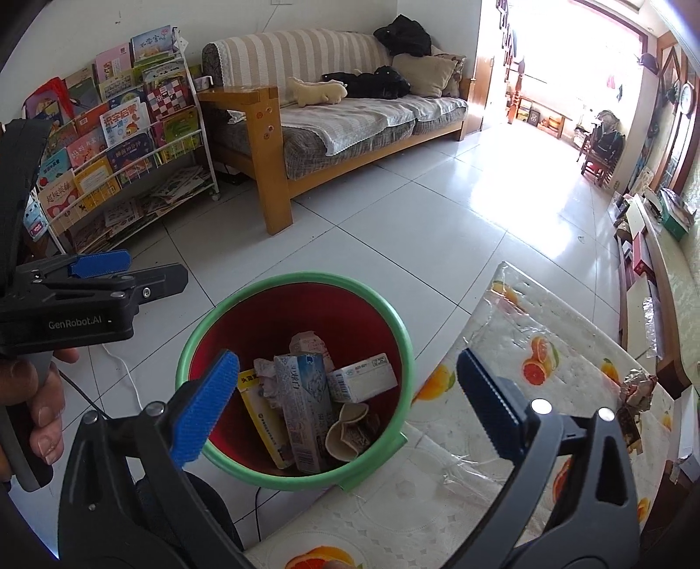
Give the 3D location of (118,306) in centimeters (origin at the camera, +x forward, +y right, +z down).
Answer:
(7.7, -9.1, 1.3)

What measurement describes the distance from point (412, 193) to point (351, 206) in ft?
1.146

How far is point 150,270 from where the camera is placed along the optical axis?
0.388 ft

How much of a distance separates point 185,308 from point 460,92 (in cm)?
235.2

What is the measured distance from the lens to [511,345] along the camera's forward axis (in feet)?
0.957

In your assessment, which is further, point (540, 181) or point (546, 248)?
point (540, 181)

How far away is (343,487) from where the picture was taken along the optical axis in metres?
0.179

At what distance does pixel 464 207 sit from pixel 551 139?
3.313 metres

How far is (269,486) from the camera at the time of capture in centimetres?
16.1

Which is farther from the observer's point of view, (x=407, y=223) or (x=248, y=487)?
(x=407, y=223)

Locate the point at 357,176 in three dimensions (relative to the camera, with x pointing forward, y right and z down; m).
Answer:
(1.433, 0.050, -0.546)

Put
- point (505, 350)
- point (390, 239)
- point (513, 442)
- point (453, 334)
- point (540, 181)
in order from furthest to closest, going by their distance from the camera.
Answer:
point (540, 181) → point (390, 239) → point (453, 334) → point (505, 350) → point (513, 442)

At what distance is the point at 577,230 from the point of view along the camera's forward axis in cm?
125.2

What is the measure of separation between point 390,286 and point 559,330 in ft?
2.115

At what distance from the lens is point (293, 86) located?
1.160 meters

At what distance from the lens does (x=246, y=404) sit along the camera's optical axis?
30.0 cm

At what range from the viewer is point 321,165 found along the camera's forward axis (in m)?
1.018

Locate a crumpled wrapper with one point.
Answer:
[635,390]
